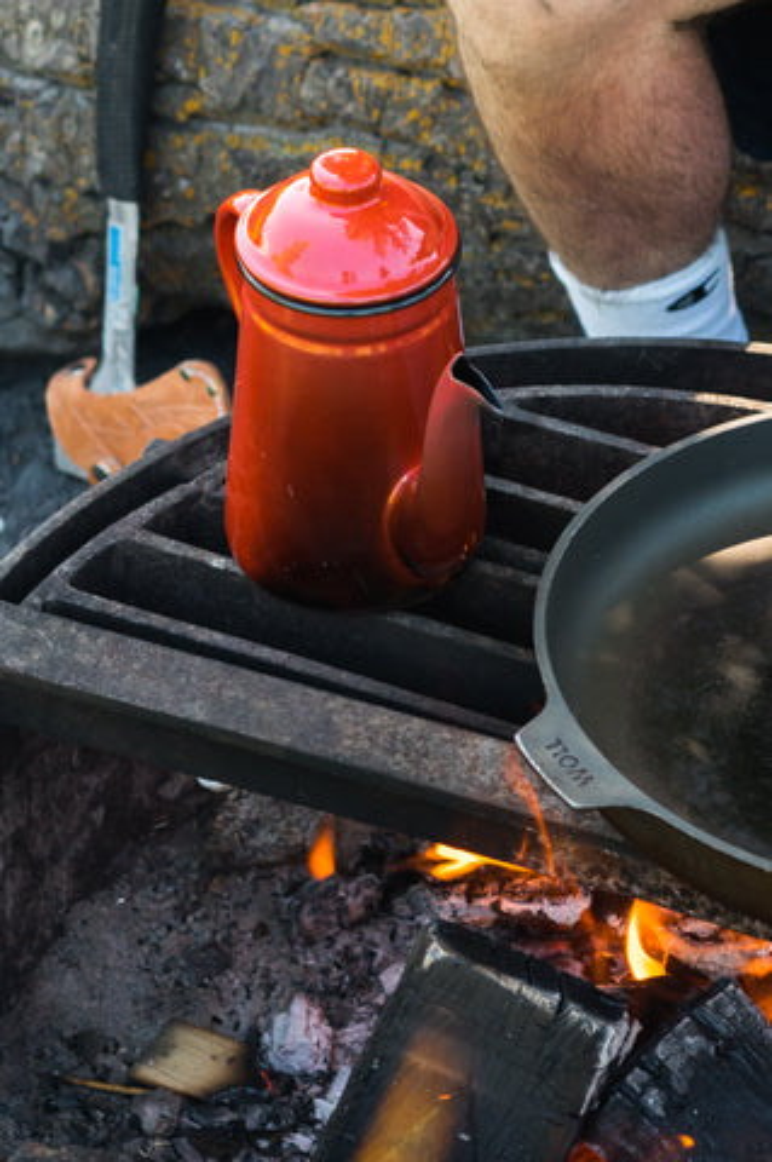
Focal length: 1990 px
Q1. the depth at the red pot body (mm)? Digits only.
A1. 917

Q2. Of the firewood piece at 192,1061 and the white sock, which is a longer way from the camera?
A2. white sock

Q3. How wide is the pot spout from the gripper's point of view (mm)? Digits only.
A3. 36

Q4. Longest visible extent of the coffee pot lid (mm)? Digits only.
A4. 98

